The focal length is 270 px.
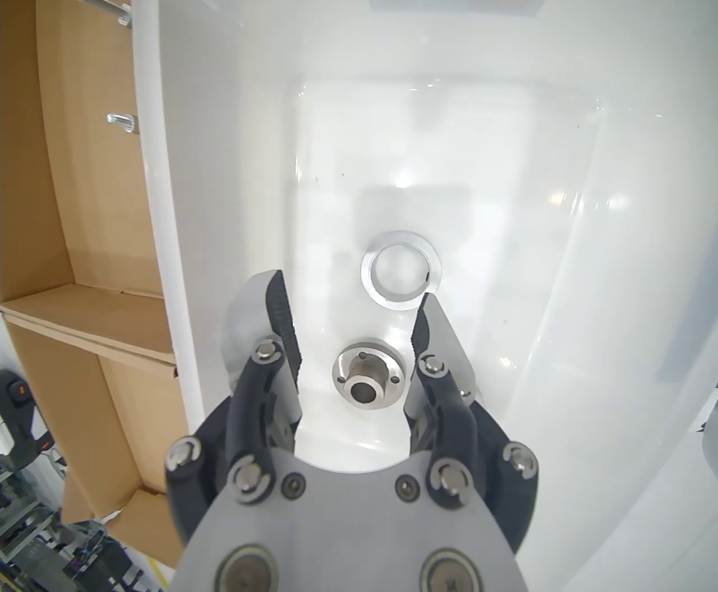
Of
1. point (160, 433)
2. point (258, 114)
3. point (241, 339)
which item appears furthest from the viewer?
point (160, 433)

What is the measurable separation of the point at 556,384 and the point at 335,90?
23.6 cm

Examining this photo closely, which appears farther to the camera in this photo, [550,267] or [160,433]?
[160,433]

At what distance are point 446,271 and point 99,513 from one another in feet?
1.707

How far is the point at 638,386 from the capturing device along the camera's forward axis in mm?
165

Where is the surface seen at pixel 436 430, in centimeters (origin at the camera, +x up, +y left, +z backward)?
(-3.5, -2.3, -7.0)

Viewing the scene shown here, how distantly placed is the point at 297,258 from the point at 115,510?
1.498 feet

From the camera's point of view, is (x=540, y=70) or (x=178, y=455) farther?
(x=540, y=70)

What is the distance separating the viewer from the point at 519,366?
18.1 centimetres

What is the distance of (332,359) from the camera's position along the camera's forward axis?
212 millimetres

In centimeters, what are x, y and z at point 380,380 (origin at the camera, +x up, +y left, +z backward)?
(-5.5, -2.1, -18.4)

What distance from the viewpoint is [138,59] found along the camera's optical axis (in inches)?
3.16

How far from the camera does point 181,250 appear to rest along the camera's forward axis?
103mm

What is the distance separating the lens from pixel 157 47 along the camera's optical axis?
80 mm

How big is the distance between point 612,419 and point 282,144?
294mm

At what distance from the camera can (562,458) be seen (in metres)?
0.195

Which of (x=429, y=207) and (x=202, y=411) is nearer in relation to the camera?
(x=202, y=411)

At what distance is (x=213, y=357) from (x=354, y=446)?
0.163 meters

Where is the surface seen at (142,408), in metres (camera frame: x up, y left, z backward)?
(-0.127, 0.243, -0.301)

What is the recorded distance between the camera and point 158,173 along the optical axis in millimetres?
92

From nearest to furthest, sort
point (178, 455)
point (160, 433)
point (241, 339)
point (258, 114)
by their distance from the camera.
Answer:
point (178, 455) < point (241, 339) < point (258, 114) < point (160, 433)

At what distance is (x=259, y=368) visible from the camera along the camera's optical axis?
8.5cm

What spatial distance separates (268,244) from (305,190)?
0.046m
